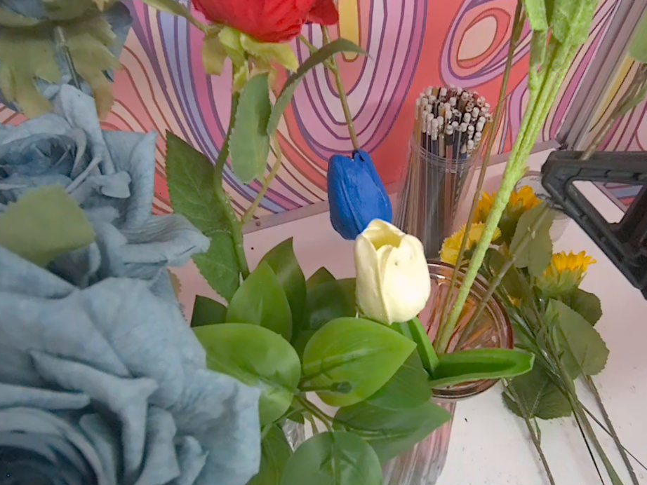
Suppose you stand behind the camera facing the same way. Which shoulder, left or right, is the sunflower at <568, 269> farther from?
[a] left [b] right
Answer: a
After flipping this image so top swaps with bottom, is the sunflower on the left or right?
[a] left [b] right
Answer: b
If the only one of the blue tulip at <357, 195> and the sunflower left unmoved is the one nearest the lens, is the blue tulip at <357, 195> left unmoved?
[a] no [b] yes
Answer: b
Moving your eyes upward from the bottom of the picture, which do you hit first: the sunflower or the blue tulip at <357, 195>?
[a] the sunflower [b] the blue tulip
Answer: a
